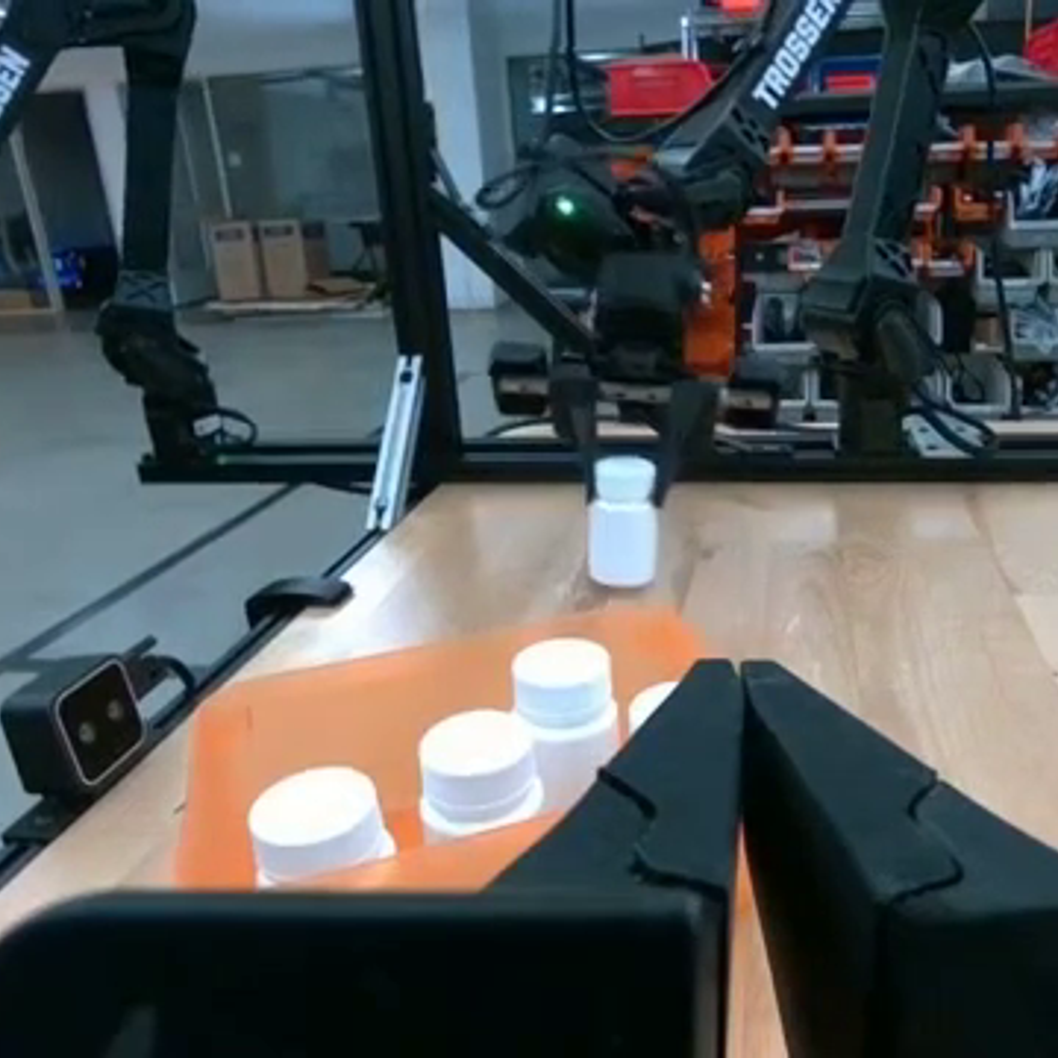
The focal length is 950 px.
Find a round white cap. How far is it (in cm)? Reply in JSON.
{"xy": [318, 833], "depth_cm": 27.2}
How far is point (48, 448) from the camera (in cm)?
412.6
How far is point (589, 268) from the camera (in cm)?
58.7
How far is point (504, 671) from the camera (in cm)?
38.4
